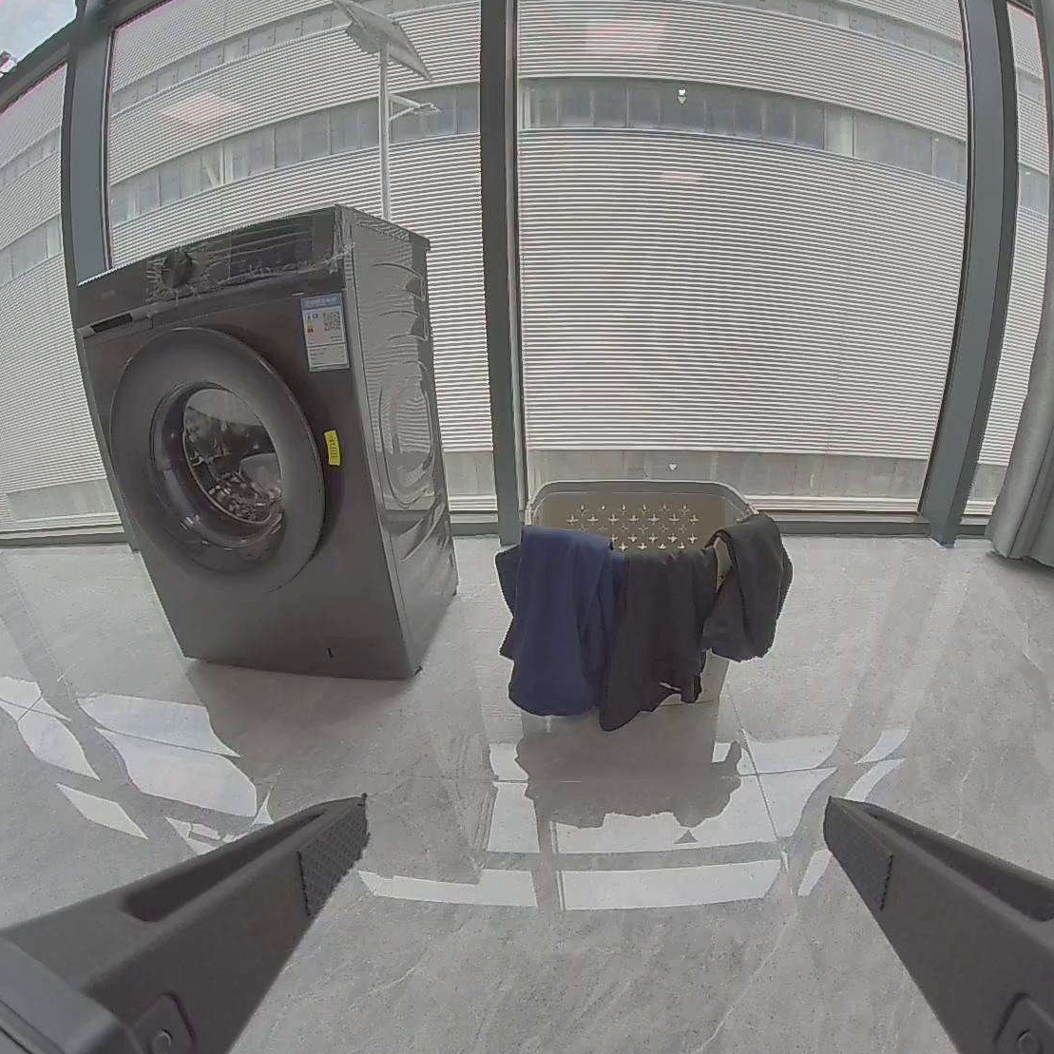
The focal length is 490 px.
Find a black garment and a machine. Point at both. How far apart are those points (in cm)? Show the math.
Black garment: pixel (743, 619), depth ≈ 71.2 cm
Machine: pixel (261, 375), depth ≈ 62.7 cm
Offset across the image ≈ 79.7 cm
Depth offset = 71.2 - 62.7 = 8.5 cm
Straight-line distance = √(offset across the image² + depth offset²) = √(79.7² + 8.5²) = 80.2 cm
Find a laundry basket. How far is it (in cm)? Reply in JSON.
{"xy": [635, 512], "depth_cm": 95.9}
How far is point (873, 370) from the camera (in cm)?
139.8
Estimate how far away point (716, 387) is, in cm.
143.4
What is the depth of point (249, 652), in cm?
91.1
